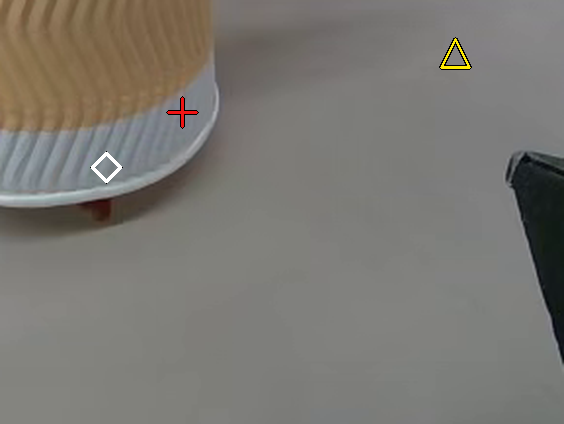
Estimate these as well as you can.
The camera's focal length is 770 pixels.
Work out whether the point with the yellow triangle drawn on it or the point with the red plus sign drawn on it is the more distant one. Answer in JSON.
{"value": "point with the yellow triangle drawn on it"}
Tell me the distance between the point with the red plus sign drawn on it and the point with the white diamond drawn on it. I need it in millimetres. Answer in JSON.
{"value_mm": 23}
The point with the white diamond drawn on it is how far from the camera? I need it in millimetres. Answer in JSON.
{"value_mm": 175}
